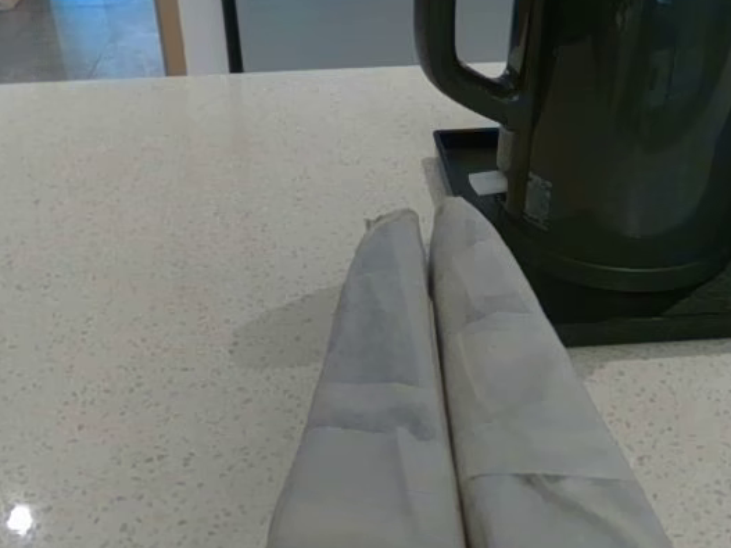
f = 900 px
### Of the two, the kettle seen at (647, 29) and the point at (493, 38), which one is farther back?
the point at (493, 38)

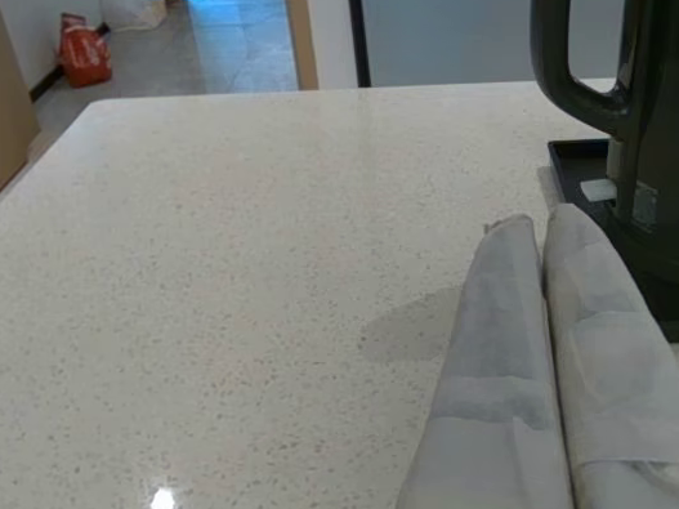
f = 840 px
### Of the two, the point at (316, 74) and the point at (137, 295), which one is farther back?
the point at (316, 74)

